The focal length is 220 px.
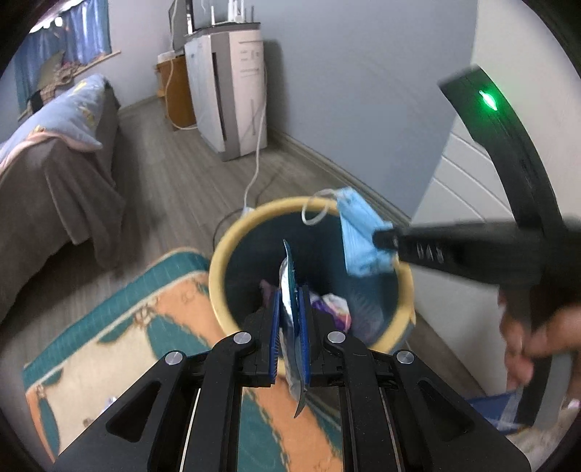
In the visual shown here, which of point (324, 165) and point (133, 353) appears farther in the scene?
point (324, 165)

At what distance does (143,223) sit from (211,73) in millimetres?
605

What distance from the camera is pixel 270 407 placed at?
0.614 feet

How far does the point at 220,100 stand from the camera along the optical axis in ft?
2.331

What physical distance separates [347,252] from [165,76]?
1461 millimetres

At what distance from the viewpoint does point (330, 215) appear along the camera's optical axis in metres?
0.354

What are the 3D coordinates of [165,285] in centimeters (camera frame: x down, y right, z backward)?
(6.4, -17.7, -27.5)

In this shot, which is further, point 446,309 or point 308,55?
point 308,55

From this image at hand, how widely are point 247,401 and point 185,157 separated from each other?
107.7 centimetres

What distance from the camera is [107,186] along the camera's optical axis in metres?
0.556

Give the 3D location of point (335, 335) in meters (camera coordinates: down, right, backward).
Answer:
(0.035, 0.016, -0.075)

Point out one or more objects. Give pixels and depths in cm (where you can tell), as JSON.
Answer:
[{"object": "flat teal wrapper", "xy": [289, 268]}, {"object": "patterned rug", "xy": [127, 319], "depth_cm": 23.7}]

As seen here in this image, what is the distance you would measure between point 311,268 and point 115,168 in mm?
1274

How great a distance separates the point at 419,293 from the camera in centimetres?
46.3

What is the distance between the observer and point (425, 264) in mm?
94

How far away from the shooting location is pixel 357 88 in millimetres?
514

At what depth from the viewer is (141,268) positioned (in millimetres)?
569

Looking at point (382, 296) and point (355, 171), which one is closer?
point (382, 296)
